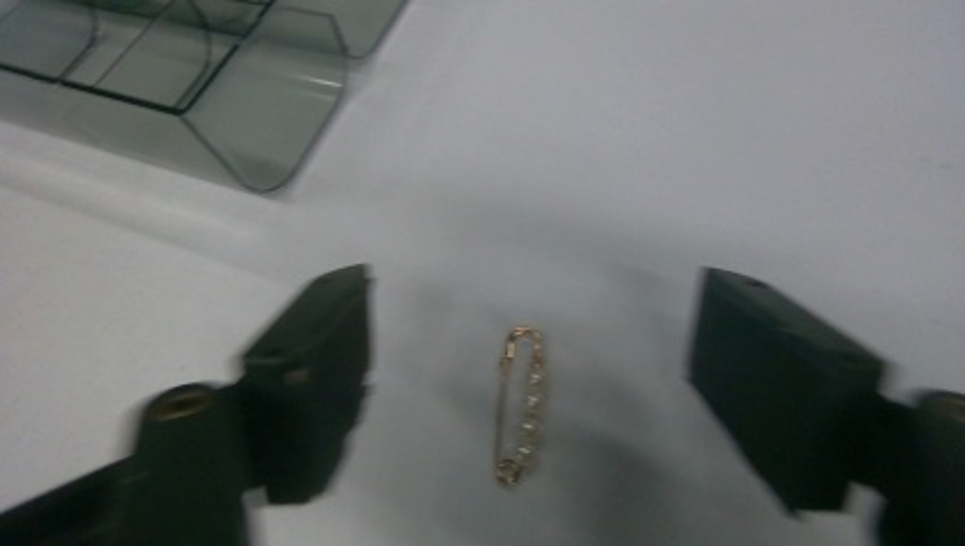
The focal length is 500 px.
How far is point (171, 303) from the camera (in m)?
0.148
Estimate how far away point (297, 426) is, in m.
0.064
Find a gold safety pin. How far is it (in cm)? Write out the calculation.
Pixel: (522, 406)
Endpoints: (517, 484), (526, 329)
Apparent size = √((526 − 517)² + (484 − 329)²) = 155 px
Real size ≈ 3.8 cm
Depth = focal length × real size / apparent size = 500 × 3.8 / 155 = 12.3 cm
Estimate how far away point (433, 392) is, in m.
0.128
